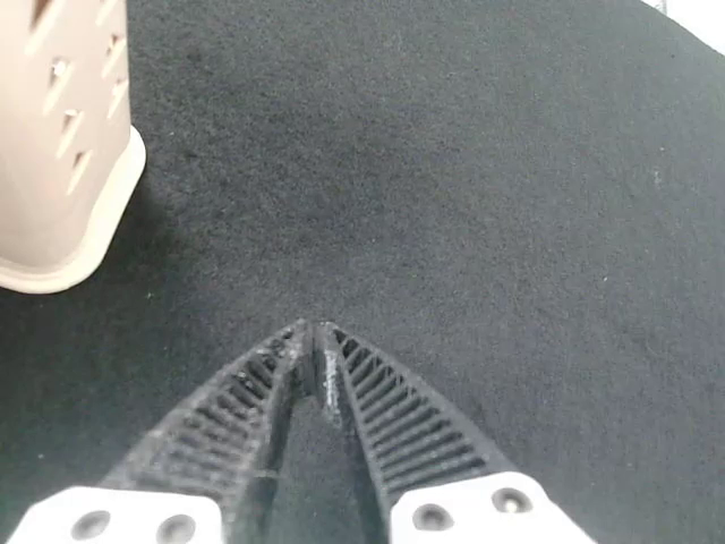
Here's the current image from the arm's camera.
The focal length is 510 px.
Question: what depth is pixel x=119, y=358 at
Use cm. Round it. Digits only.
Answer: 16

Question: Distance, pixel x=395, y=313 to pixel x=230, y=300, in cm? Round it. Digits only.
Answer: 6

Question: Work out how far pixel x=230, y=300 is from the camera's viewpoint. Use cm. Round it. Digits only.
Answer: 18

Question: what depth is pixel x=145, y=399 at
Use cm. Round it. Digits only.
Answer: 16

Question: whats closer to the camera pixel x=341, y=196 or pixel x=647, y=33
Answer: pixel x=341, y=196

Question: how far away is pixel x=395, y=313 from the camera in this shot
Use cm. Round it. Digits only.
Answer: 20

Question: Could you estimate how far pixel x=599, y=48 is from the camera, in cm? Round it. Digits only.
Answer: 31

